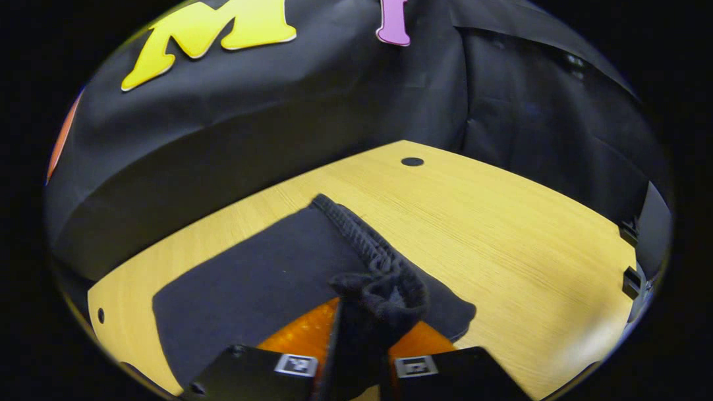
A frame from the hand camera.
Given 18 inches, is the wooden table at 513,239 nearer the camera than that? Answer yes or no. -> Yes
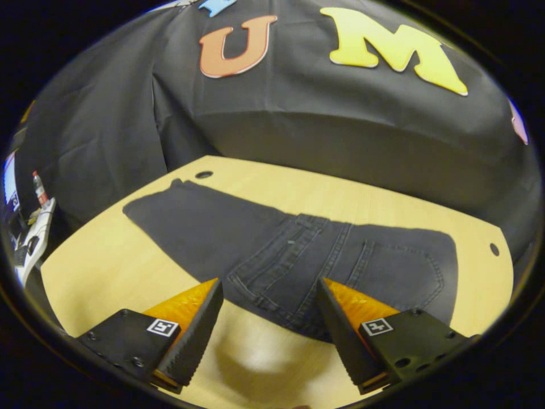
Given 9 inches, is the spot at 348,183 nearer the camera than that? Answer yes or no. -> No
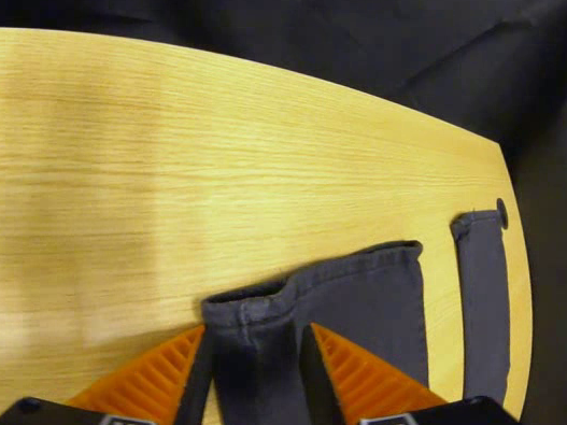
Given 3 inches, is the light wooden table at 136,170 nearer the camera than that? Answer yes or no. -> No
